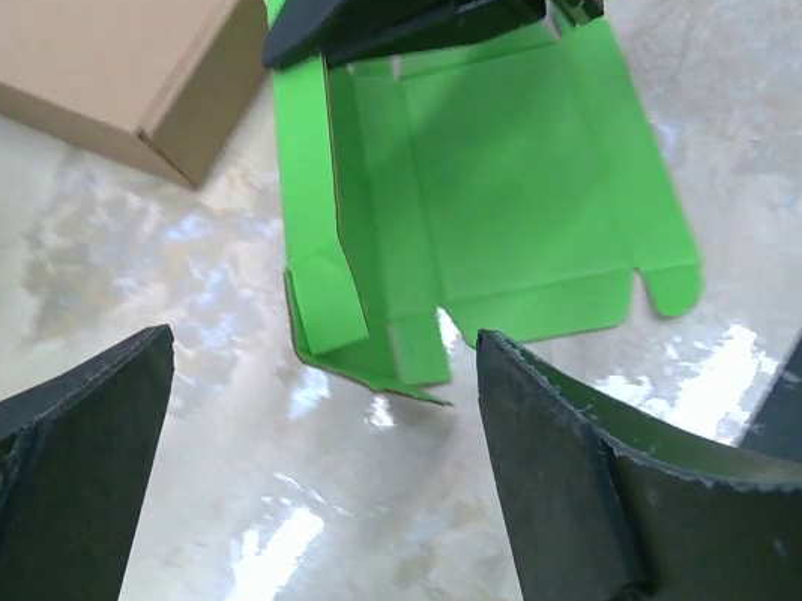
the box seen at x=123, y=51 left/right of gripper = left
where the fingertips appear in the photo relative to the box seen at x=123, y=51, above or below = below
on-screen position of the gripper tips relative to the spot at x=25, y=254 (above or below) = below
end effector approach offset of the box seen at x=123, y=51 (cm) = 16.2
